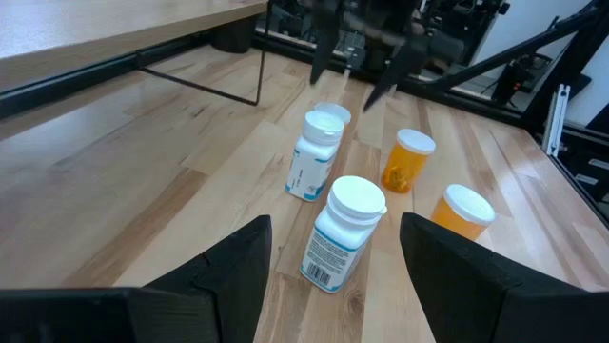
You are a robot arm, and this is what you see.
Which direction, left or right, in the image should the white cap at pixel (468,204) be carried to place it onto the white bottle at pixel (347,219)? Left.
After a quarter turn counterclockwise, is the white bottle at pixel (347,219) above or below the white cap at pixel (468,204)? Below.
